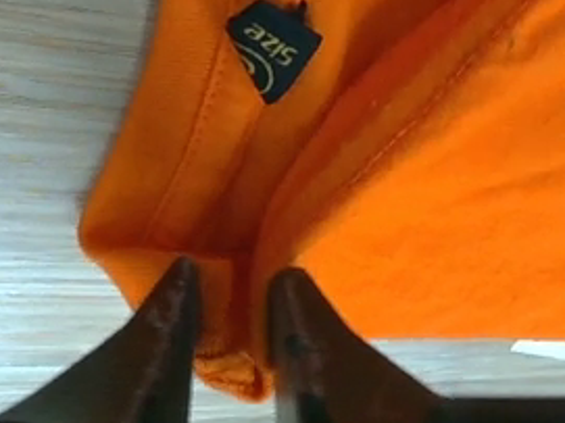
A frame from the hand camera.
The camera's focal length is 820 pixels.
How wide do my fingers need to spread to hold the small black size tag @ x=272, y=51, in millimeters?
13 millimeters
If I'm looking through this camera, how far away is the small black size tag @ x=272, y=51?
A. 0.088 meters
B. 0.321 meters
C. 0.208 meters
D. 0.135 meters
D
